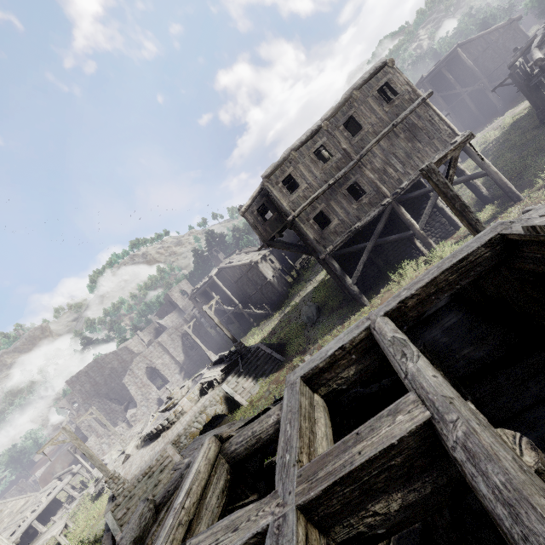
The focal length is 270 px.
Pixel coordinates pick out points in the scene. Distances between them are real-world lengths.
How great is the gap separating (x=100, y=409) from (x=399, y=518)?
53.5 metres

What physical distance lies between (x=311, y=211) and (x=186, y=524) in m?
13.9

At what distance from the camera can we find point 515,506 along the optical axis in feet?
5.25

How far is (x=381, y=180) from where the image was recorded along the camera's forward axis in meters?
14.9

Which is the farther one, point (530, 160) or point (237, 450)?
point (530, 160)

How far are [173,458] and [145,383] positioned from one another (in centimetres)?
2718

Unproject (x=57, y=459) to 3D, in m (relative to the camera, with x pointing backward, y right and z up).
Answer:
(-40.00, -31.56, -27.44)

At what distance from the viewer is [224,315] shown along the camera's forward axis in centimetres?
4025

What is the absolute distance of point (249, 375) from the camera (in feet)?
59.3

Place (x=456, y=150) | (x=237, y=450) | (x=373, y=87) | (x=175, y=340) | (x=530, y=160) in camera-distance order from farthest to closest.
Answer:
(x=175, y=340) > (x=530, y=160) > (x=373, y=87) > (x=456, y=150) > (x=237, y=450)

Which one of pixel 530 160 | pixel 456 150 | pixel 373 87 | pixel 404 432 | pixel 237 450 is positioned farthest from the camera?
pixel 530 160

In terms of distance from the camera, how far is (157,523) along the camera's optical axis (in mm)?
5164

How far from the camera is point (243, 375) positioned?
18109 millimetres

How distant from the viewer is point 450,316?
28.6ft

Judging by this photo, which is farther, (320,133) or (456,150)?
(320,133)

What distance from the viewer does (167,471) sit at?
48.1ft

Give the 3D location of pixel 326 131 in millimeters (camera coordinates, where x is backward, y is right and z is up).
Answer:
(-15031, 2983, 7774)

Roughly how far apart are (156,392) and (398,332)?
4233 centimetres

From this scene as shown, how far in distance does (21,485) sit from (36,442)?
43134 mm

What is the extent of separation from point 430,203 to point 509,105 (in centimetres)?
3668

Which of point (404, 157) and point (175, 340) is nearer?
point (404, 157)

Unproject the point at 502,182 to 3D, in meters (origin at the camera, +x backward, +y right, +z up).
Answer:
(-14.20, 12.00, 4.68)

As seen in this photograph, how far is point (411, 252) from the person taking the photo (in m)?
17.2
